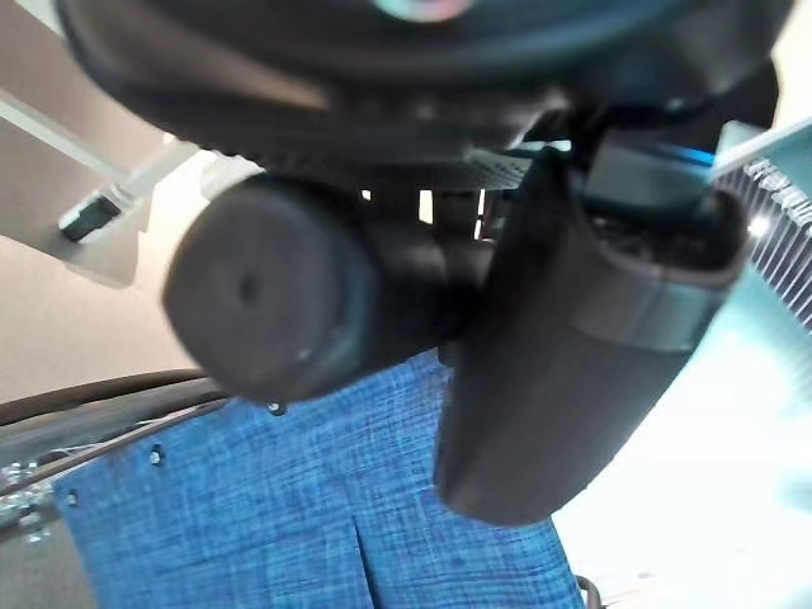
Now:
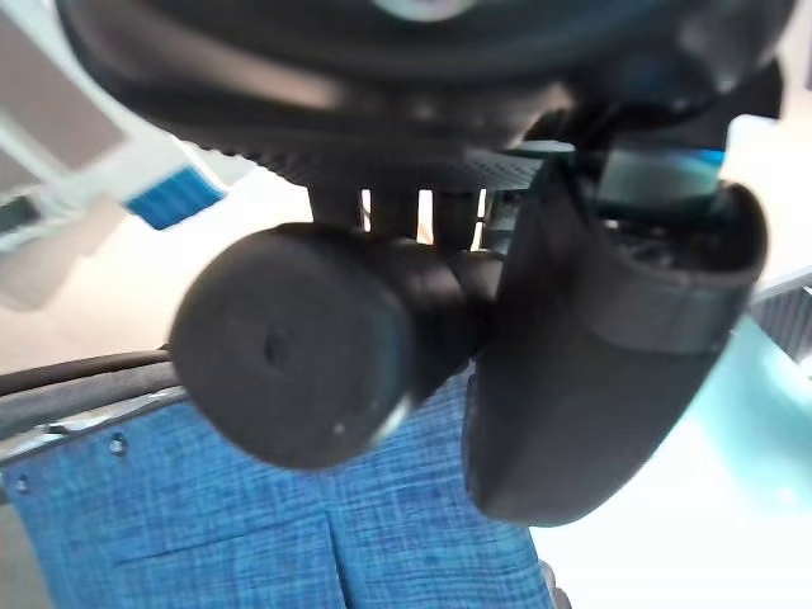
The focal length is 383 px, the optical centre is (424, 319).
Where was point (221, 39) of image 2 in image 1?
on the gripper
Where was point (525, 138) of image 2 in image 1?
on the gripper
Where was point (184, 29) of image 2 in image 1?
on the gripper
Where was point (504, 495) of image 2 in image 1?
on the gripper
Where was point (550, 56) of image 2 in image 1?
on the gripper
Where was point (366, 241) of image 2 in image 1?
on the gripper
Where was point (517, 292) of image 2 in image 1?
on the gripper
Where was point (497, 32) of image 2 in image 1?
on the gripper
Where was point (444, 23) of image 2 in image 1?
on the gripper
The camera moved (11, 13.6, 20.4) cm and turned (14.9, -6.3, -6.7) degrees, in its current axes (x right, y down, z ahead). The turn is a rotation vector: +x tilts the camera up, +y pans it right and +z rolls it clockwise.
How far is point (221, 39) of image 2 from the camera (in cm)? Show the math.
Same point in image 1: it moves with the camera, so can't triangulate
Depth by eye ≈ 4.0 cm
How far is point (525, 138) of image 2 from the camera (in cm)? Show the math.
Same point in image 1: it moves with the camera, so can't triangulate
Depth by eye ≈ 6.1 cm
